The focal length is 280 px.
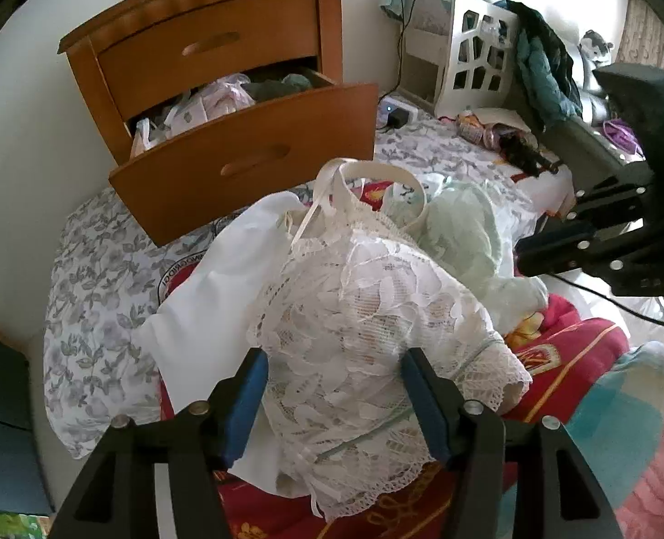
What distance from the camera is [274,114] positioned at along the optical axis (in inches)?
12.16

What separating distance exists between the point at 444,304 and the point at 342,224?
113 mm

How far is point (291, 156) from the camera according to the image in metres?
0.372

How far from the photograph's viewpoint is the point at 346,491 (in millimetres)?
88

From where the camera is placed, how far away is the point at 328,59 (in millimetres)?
429

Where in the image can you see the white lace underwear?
(357, 315)

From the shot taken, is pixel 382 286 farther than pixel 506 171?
No

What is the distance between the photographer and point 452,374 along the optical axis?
0.114 meters

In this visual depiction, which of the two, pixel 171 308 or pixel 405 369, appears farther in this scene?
pixel 171 308

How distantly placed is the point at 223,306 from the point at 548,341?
0.227 metres

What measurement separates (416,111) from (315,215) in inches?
27.84

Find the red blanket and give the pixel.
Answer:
[576, 346]

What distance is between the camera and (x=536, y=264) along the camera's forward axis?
141mm

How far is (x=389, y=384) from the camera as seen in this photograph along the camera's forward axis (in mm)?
111

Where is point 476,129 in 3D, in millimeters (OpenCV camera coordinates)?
(434, -429, 687)

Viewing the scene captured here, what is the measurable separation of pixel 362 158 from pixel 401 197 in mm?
206

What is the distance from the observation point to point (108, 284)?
47.4 centimetres

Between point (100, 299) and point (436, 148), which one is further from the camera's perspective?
point (436, 148)

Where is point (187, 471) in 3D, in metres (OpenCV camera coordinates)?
(-0.034, 0.047, 0.046)
